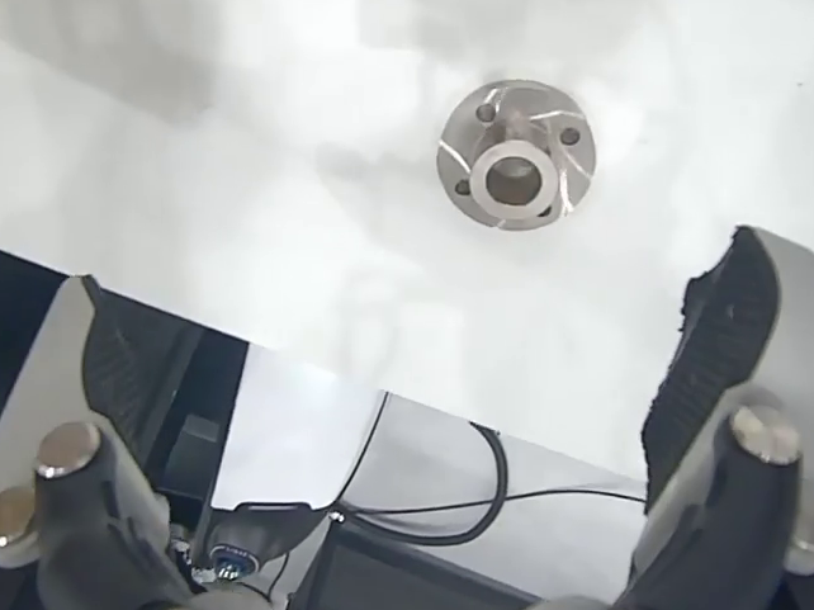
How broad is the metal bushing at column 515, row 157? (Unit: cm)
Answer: 5.7 cm.
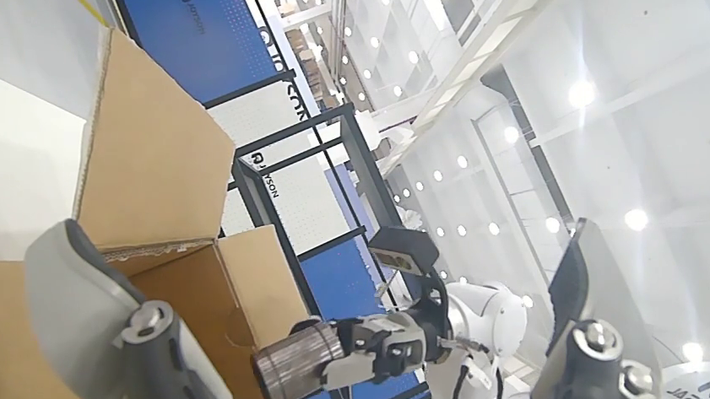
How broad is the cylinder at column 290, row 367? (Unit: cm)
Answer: 5.0 cm.
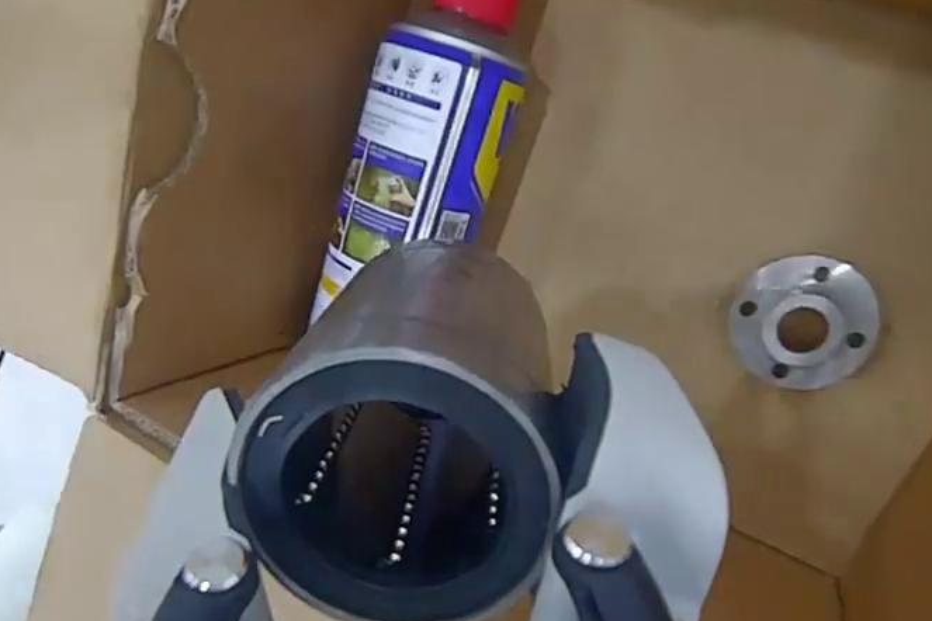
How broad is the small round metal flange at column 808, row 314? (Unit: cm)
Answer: 6.1 cm.
